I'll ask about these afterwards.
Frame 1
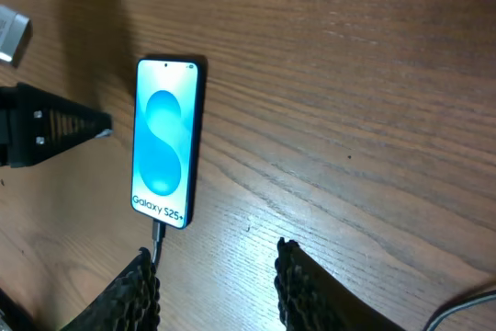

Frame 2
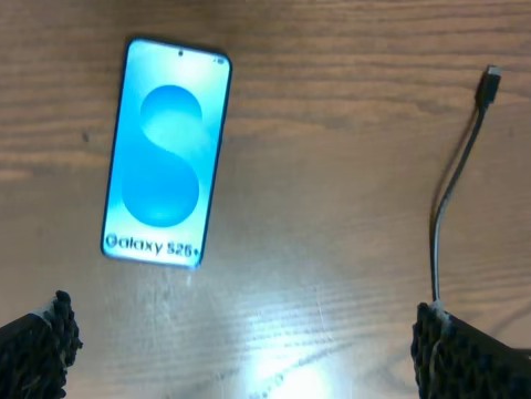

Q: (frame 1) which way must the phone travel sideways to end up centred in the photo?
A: Right.
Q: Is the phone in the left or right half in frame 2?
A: Left.
